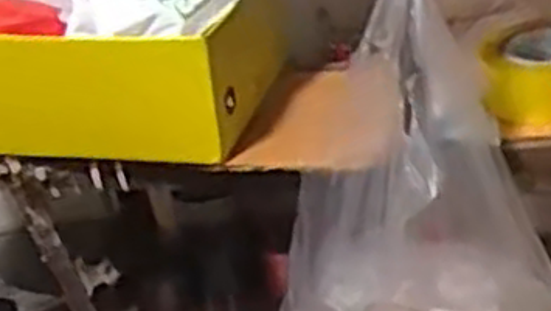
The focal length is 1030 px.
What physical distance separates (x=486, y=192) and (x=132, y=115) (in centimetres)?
31.8

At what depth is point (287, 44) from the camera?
3.911 feet

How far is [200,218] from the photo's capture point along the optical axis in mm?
1195

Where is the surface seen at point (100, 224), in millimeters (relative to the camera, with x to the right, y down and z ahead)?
(-209, 84, 1257)

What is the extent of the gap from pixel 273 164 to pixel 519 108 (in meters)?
0.233

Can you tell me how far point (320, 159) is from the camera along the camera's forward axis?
35.28 inches

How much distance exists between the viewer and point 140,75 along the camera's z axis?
0.883 m

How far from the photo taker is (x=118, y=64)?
879 millimetres

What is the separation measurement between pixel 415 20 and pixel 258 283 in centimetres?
55.9

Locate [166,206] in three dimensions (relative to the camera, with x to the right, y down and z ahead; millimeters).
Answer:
(-120, 57, 1162)

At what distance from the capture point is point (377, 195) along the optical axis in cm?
89.9

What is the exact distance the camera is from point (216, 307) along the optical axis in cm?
117.7

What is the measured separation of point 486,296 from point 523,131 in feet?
0.492

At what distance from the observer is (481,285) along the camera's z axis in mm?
893

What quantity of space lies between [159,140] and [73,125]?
0.074 m

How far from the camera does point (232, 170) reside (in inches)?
36.11

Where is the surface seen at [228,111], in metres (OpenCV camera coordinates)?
(-0.041, -0.040, 0.940)

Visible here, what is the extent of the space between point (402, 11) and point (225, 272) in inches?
22.94
